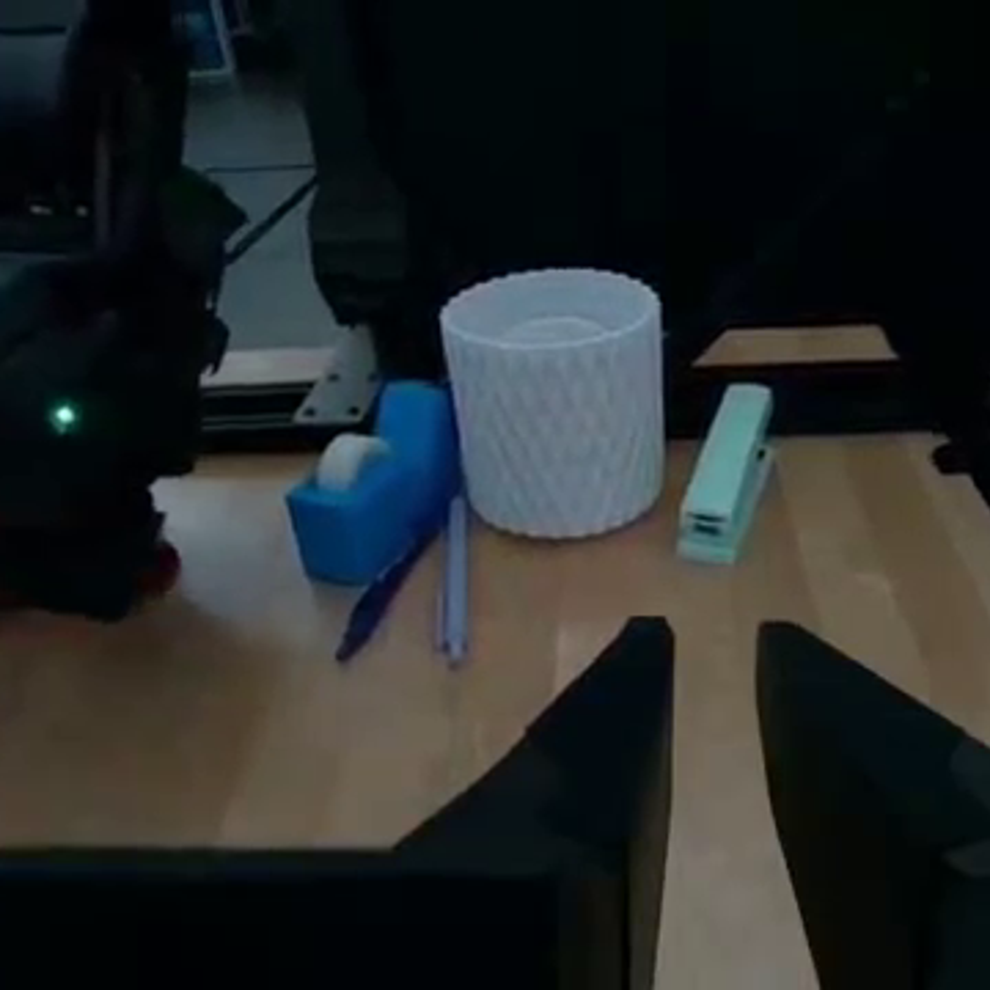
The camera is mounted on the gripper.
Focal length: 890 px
With x increasing to the right across the image, is the x-coordinate of the white ribbed cup @ (576,455) less than that of the blue tape dispenser @ (375,493)?
[A] yes
[B] no
Answer:
B
If the photo is rotated 180 degrees, on which side of the white ribbed cup @ (576,455) does the blue tape dispenser @ (375,493) appear, left or right?
[A] left
[B] right
Answer:
B
